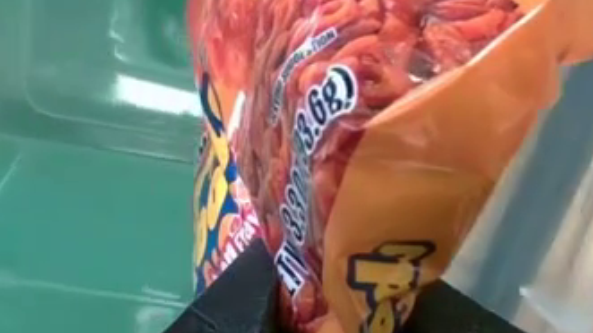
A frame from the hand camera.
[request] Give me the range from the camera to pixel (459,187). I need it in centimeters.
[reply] 7
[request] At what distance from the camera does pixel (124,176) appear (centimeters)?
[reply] 29
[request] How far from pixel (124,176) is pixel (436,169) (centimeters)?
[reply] 25
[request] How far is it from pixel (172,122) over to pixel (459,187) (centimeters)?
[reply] 23
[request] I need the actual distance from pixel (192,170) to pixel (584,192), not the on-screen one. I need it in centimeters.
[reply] 21
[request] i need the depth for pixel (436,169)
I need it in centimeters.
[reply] 7
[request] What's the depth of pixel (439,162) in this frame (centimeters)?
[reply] 7
